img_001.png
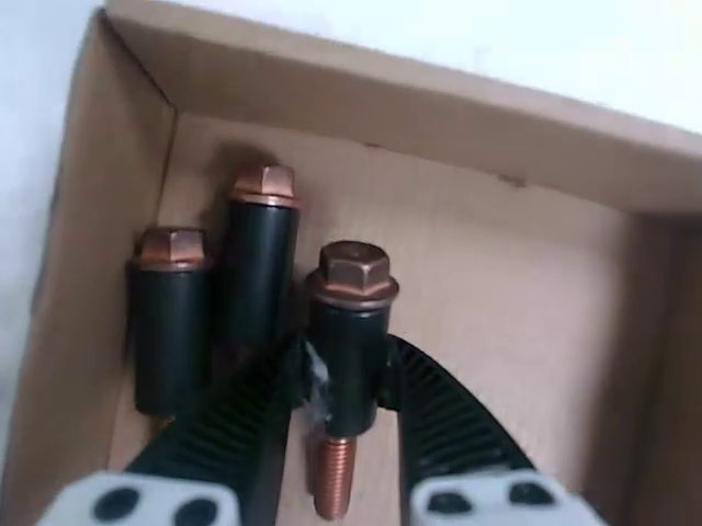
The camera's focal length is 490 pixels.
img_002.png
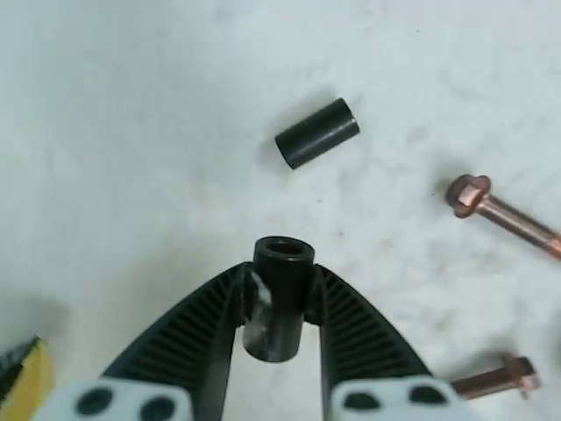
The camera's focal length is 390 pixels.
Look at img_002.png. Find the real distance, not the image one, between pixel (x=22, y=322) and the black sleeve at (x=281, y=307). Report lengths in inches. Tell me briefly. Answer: approx 7.0 in
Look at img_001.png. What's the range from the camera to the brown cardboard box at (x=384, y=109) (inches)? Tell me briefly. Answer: I'd say 4.0 in.
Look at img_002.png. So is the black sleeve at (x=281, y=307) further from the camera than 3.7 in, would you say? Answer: Yes
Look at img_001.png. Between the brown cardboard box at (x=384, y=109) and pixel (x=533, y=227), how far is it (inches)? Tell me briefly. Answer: The distance is about 2.4 in.
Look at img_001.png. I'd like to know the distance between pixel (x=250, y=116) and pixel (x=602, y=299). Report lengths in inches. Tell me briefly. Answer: Estimated: 4.3 in.
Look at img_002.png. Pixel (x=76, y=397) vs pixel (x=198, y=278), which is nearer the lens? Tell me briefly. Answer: Pixel (x=76, y=397) is in front.
